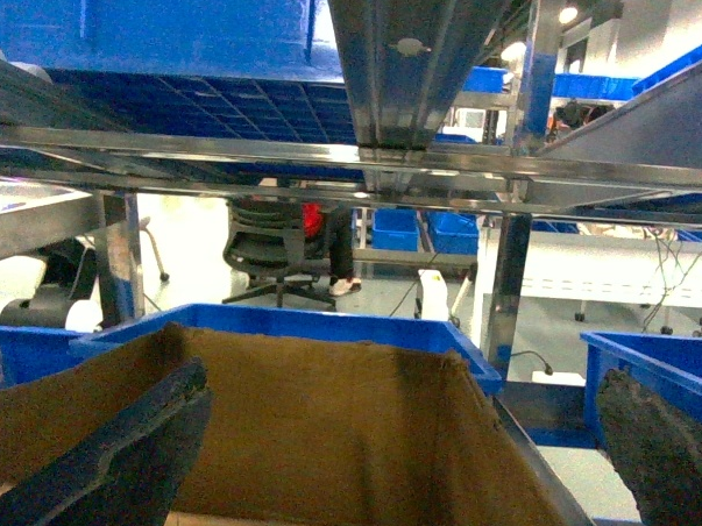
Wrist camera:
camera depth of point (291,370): 459 millimetres
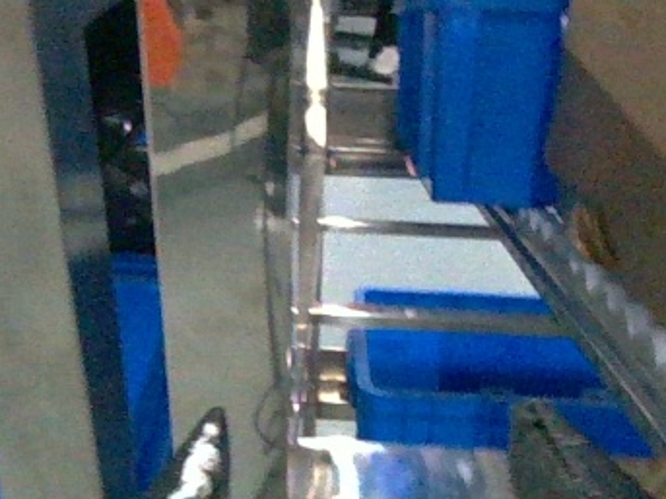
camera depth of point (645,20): 441 millimetres
